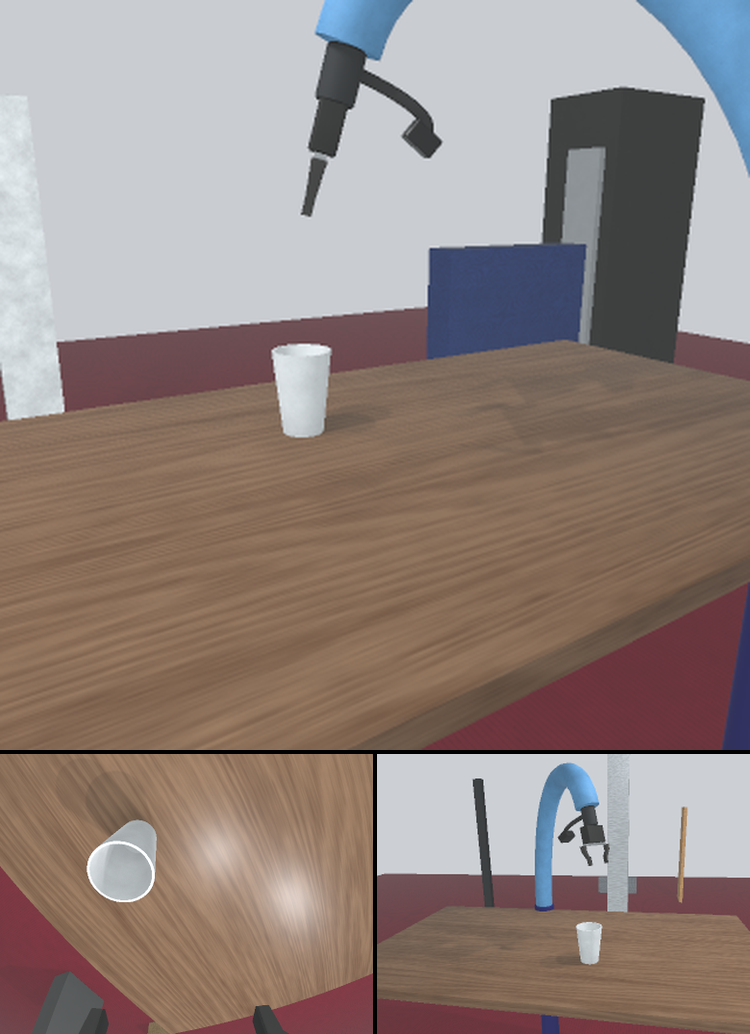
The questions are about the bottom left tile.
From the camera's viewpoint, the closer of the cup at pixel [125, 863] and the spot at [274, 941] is the cup at pixel [125, 863].
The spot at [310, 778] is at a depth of thirty-one centimetres.
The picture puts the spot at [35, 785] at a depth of thirty-two centimetres.
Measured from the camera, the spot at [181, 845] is thirty-eight centimetres away.
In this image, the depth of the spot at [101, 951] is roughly fifty centimetres.
